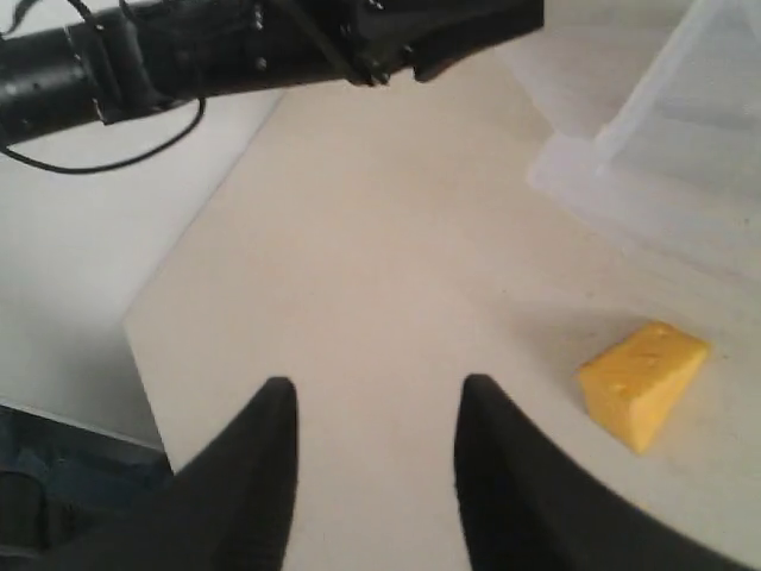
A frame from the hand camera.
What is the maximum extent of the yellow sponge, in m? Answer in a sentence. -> Lengthwise, the yellow sponge comes in at around 0.071 metres.
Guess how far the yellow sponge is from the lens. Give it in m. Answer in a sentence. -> The yellow sponge has a depth from the camera of 0.301 metres.
